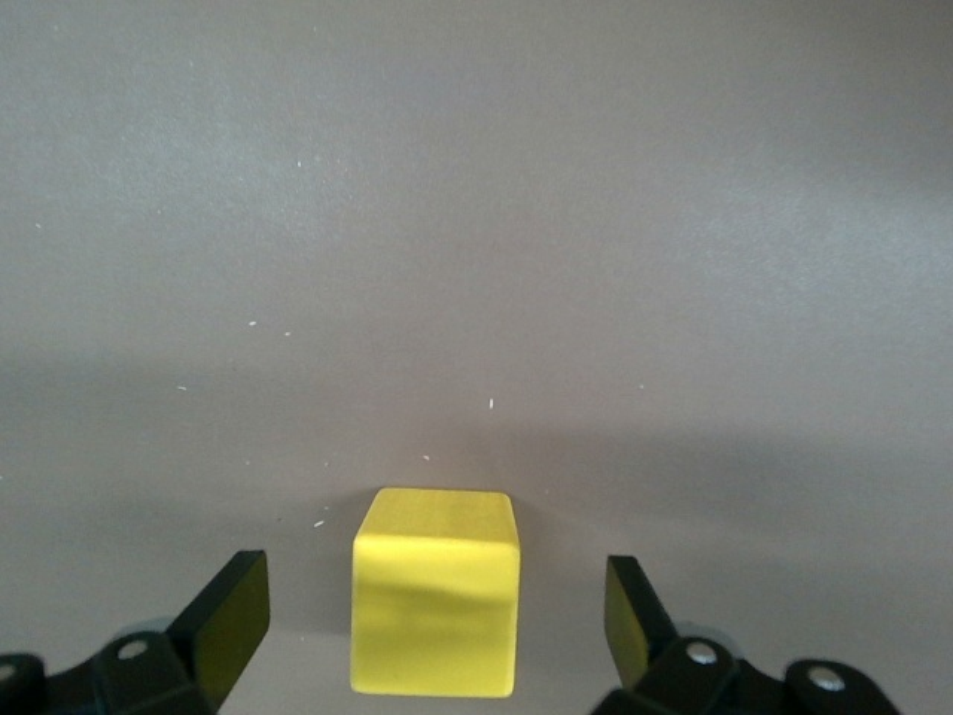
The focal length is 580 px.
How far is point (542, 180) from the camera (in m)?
0.205
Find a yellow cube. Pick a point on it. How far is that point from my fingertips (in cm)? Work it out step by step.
Where the fingertips would meet: pixel (442, 569), depth ~ 16.4 cm
Yellow cube: pixel (435, 595), depth ~ 16.5 cm
Forward = object depth - fingertip depth = 16.5 - 16.4 = 0.1 cm
Right of the fingertips ~ -0.2 cm
Down from the fingertips ~ 0.8 cm
Straight-line distance = sqrt(forward**2 + right**2 + down**2) = sqrt(0.1**2 + (-0.2)**2 + 0.8**2) = 0.8 cm
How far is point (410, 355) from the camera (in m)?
0.210
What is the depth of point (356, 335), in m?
0.209
